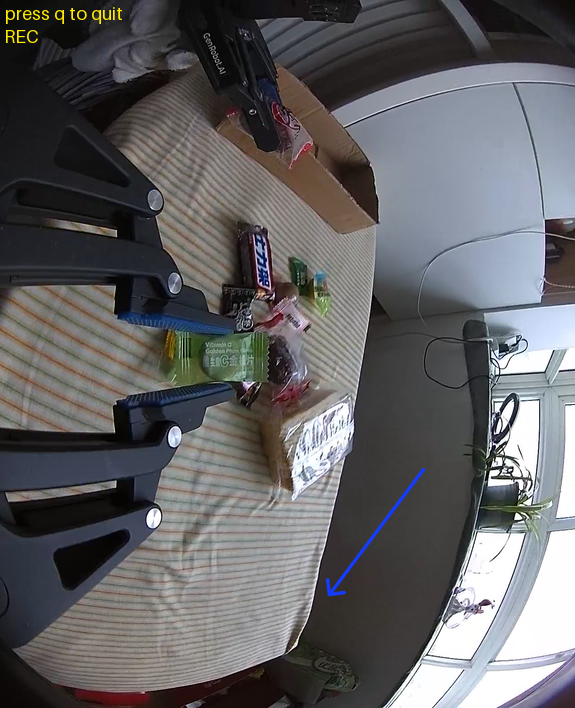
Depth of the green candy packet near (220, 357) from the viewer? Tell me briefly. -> Its depth is about 11.6 centimeters.
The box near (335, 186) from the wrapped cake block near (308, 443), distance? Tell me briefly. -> About 29.1 centimeters apart.
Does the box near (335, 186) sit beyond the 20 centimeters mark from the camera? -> Yes
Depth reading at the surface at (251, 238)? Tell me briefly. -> Looks like 23.0 centimeters.
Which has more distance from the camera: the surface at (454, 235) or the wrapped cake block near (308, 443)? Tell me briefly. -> Looks like the surface at (454, 235).
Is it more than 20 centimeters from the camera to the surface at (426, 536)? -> Yes
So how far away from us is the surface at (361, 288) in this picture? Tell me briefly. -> Its depth is about 42.8 centimeters.
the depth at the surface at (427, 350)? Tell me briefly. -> I'd say 73.2 centimeters.
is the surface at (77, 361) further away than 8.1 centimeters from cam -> Yes
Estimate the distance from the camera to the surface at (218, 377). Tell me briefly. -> 11.6 centimeters, roughly.
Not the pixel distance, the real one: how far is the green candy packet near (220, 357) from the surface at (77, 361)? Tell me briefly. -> Best guess: 10.7 centimeters.
